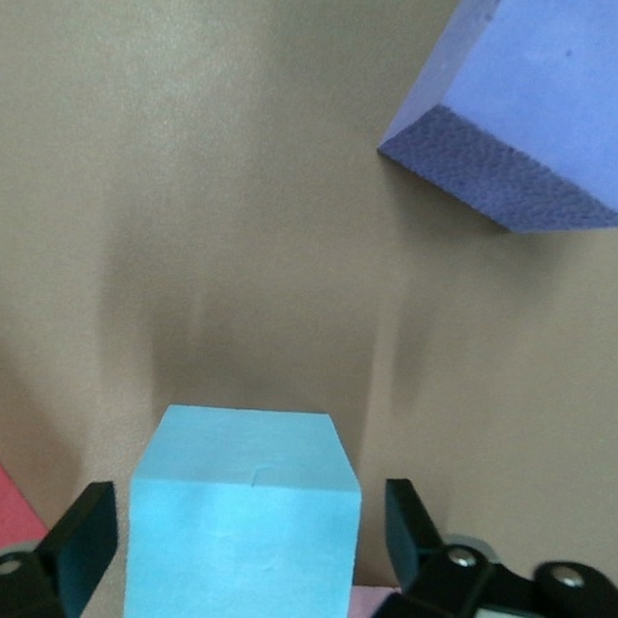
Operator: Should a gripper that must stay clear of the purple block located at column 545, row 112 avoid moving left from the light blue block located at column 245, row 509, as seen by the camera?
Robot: No.
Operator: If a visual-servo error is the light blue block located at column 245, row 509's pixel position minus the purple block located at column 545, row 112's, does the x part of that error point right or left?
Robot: Left.
